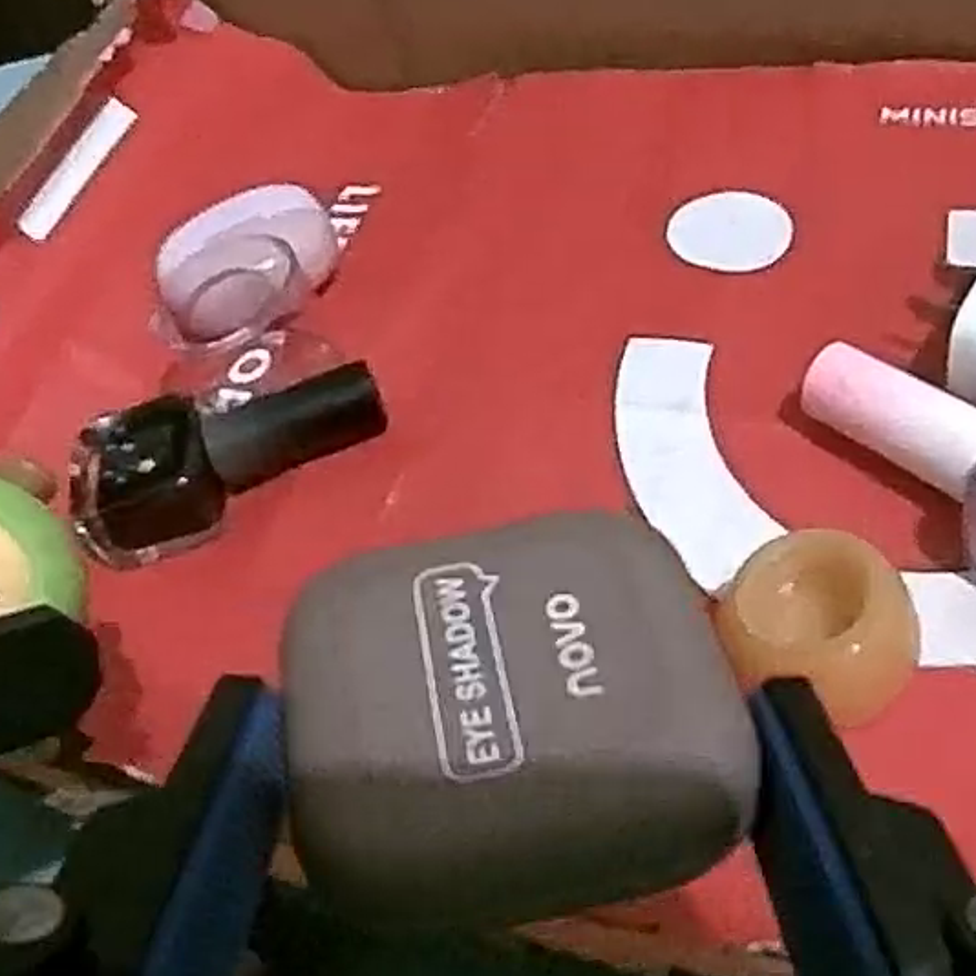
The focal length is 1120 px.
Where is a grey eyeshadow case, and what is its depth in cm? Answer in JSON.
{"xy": [510, 713], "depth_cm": 11.0}
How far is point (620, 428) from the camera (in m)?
0.245
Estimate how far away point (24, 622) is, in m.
0.141
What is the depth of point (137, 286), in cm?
32.2
